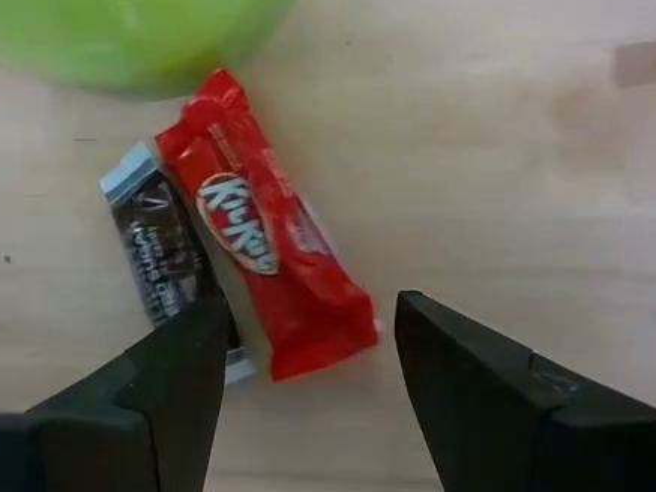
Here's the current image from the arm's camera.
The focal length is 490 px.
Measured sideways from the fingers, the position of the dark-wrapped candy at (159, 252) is 0.04 m left.
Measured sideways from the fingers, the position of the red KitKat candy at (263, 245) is 0.01 m left.
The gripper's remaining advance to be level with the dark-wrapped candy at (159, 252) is 0.04 m.
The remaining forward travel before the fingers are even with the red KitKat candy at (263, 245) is 0.03 m.
